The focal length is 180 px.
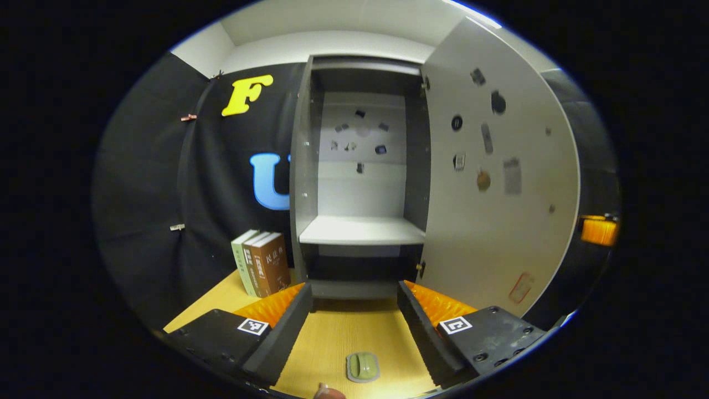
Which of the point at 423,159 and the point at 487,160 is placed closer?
the point at 487,160

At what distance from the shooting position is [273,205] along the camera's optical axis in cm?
88.3

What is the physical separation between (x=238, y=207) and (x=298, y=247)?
0.652 m

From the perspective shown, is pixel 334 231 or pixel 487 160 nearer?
pixel 487 160

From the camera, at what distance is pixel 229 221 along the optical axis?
869 mm

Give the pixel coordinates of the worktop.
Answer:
(343,338)

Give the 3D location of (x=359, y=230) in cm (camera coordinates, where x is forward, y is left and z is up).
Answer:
(54.8, -2.1, -10.2)

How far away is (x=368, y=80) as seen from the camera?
0.532 m

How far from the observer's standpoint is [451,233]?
13.42 inches

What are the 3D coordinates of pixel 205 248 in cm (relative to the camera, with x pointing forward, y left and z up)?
(84.7, 98.2, -35.3)

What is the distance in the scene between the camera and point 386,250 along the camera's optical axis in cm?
73.8

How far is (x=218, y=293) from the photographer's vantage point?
0.500 meters

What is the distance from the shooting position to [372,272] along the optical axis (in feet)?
1.957

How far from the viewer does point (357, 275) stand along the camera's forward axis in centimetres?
58.0

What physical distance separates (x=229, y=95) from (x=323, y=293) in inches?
54.38

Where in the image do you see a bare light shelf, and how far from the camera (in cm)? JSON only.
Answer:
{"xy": [363, 230], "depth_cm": 54.9}

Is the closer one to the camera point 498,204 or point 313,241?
point 498,204

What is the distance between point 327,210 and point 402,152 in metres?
0.439

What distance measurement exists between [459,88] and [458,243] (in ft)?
1.281
